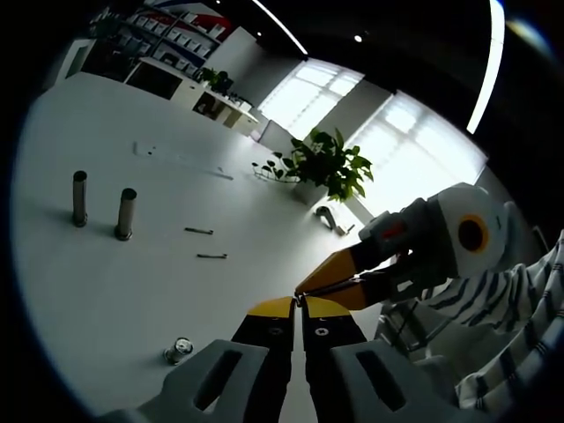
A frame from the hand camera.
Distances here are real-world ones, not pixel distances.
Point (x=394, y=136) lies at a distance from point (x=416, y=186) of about 0.79 meters.
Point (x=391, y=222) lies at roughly 0.13 meters from the camera.
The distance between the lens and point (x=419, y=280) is 0.12 meters.
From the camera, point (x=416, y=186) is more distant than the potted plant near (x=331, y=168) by 1.29 meters.
